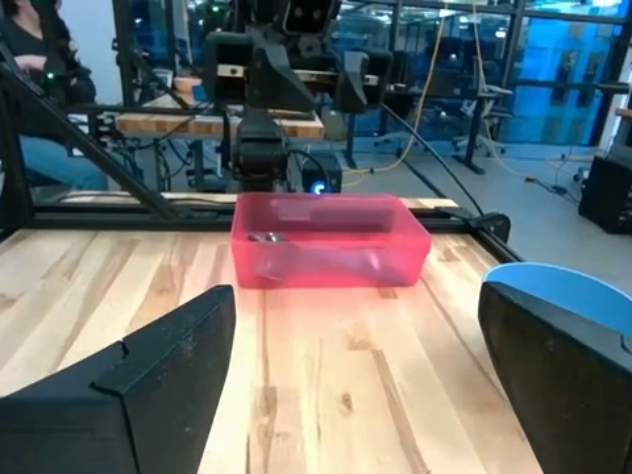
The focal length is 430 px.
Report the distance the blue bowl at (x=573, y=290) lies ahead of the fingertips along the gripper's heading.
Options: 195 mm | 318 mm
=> 318 mm
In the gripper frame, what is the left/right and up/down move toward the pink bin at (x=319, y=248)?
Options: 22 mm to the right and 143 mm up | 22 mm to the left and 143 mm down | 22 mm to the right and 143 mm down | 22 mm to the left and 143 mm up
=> 22 mm to the left and 143 mm down
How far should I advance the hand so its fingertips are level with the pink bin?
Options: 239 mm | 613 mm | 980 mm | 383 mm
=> 383 mm
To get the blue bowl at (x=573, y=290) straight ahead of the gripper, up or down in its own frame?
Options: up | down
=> down
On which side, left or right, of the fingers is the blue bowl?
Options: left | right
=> right
